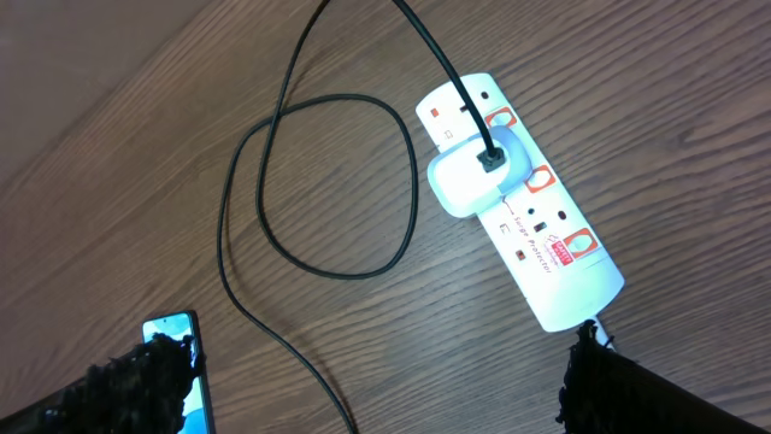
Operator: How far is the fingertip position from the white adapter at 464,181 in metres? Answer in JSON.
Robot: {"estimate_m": 0.198}
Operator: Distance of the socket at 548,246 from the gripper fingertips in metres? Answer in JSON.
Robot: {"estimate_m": 0.222}
